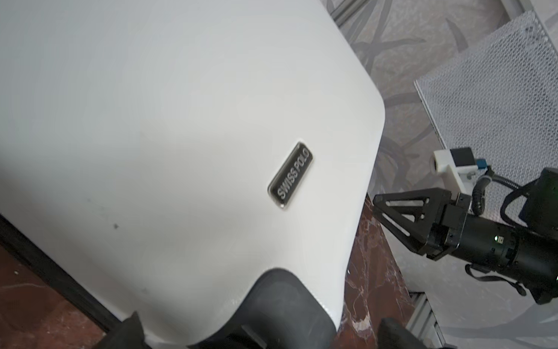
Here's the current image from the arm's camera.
Input: Is it more than 2in from the camera to the surface at (236, 213)?
A. No B. Yes
Output: B.
Input: From the camera, how far is the surface at (326, 204)?
A. 7.1in B. 30.4in C. 14.7in
Output: A.
Input: Farther one, the surface at (346, 64) or the surface at (460, 313)?
A. the surface at (460, 313) B. the surface at (346, 64)
Output: A.
Input: Which is closer to the camera if you compare the surface at (93, 49) and the surface at (27, 343)?
A. the surface at (27, 343) B. the surface at (93, 49)
Output: B.
